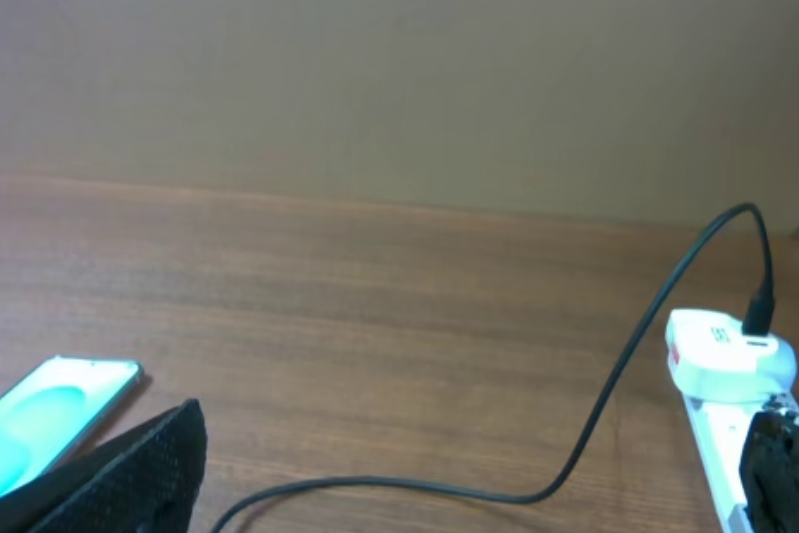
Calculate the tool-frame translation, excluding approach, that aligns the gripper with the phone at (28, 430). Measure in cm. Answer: It's 26 cm to the left and 16 cm down.
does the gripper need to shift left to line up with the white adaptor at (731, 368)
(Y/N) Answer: N
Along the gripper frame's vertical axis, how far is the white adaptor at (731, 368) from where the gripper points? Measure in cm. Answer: It's 14 cm down.
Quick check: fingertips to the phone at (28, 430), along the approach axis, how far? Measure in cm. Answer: 16 cm in the pointing direction.
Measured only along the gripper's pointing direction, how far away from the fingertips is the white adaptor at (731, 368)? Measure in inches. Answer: About 8 in along the axis.
